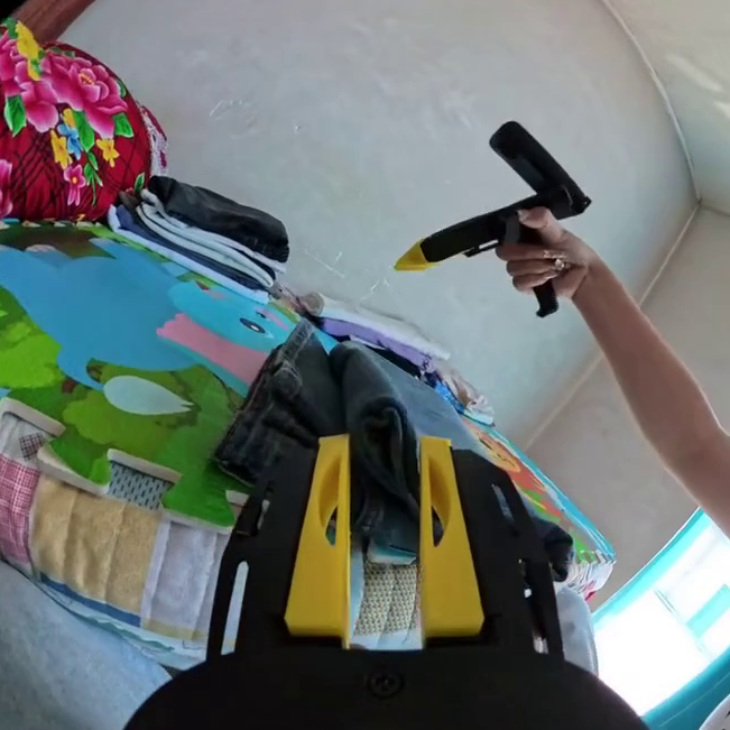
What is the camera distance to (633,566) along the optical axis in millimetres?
1156

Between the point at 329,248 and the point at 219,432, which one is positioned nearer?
the point at 219,432

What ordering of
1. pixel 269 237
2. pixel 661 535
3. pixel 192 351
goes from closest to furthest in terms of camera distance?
pixel 192 351 < pixel 269 237 < pixel 661 535

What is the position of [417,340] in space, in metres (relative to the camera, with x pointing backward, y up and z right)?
(-1.079, 0.087, 0.177)

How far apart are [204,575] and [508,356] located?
1770mm

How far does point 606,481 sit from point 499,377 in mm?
996

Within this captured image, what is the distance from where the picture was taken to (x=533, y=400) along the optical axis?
74.57 inches

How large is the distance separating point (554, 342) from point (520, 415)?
532mm

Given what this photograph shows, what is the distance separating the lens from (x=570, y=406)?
1.958 metres

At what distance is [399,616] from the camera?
0.745 ft

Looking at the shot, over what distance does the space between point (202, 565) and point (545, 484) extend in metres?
1.053

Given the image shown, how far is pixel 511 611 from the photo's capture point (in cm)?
4.9

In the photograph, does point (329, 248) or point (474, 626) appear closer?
point (474, 626)

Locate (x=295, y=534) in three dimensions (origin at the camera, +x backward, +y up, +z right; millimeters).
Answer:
(-74, -43, -19)

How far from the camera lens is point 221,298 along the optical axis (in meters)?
0.590

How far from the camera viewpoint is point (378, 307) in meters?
1.349

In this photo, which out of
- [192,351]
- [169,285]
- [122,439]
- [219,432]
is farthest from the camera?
[169,285]

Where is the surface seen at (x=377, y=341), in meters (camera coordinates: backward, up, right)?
(-0.984, 0.074, 0.037)

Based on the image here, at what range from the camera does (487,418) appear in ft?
4.103

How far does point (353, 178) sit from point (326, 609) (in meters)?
1.280

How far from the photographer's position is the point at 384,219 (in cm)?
119.6

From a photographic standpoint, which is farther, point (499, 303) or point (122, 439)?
point (499, 303)

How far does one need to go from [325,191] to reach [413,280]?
1.668 ft
